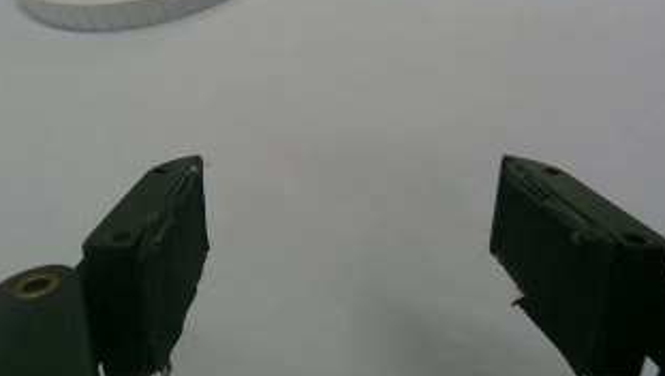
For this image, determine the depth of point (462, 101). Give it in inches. 7.3 in
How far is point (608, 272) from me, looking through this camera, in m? 0.068 m
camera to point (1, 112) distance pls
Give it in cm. 20.1 cm
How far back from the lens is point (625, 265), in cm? 6.8 cm
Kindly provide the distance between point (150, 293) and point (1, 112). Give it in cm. 19.0 cm
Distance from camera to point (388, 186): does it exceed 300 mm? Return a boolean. false
